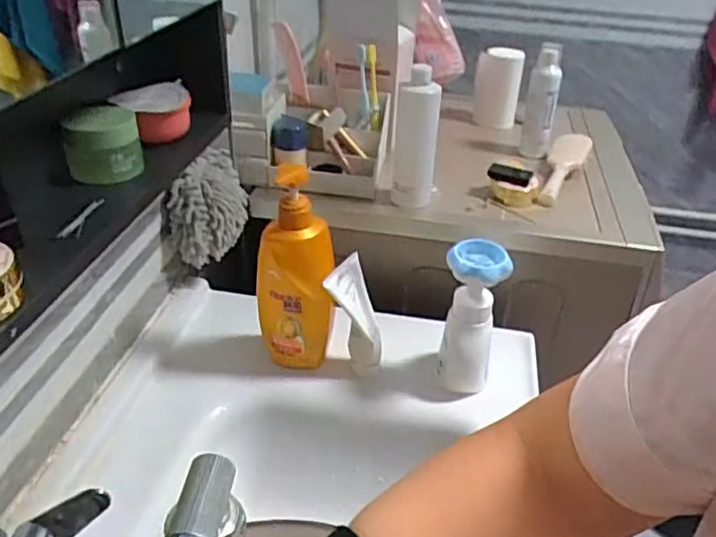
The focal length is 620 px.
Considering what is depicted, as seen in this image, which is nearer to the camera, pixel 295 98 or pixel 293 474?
pixel 293 474

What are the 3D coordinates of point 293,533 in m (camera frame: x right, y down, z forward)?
(-0.058, 0.238, 0.566)

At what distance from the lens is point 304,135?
0.929 metres

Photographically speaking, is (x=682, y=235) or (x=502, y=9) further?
(x=682, y=235)

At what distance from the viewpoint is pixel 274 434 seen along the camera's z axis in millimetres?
777

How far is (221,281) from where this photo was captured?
1.049 meters

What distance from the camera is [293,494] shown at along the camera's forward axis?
77.8cm

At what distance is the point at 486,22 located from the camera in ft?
5.817

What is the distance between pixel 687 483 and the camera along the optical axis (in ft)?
0.880

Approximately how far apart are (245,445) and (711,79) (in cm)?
195.1

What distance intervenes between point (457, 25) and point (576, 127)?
1.852ft

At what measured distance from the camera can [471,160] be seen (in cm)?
106.3

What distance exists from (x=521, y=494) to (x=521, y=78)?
105.9cm

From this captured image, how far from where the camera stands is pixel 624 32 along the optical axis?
192.4cm

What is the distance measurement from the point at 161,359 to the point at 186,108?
0.322m

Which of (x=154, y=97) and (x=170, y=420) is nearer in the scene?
(x=154, y=97)

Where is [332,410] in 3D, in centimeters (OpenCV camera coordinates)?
(-3.1, 17.9, 78.9)

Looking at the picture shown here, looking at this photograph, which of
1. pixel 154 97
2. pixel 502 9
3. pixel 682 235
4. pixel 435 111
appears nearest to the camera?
pixel 154 97

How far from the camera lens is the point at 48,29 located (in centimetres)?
212.4

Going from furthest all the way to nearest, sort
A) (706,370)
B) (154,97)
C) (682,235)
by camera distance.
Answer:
(682,235) → (154,97) → (706,370)

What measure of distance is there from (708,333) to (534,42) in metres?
1.887

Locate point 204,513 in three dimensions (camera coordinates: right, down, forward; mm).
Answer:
(-88, 141, 365)
